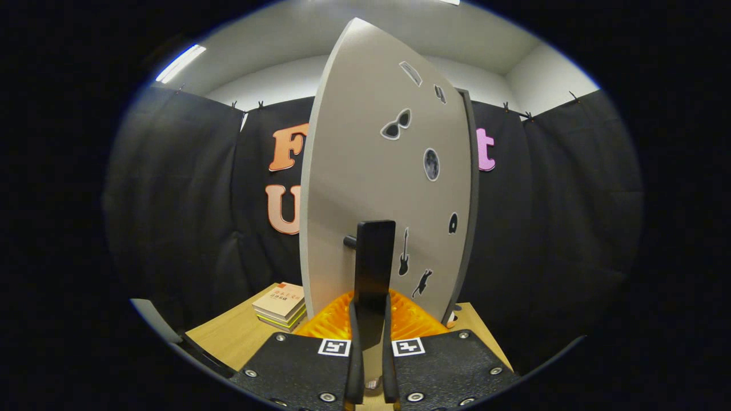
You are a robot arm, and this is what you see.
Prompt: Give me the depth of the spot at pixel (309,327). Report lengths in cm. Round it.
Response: 8

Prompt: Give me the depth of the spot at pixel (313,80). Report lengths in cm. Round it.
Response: 90

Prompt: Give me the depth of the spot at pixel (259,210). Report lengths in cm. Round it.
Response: 87

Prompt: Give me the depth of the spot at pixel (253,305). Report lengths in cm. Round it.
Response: 48

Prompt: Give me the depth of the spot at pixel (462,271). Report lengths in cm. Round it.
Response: 31

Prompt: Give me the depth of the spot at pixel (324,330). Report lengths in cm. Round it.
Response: 8

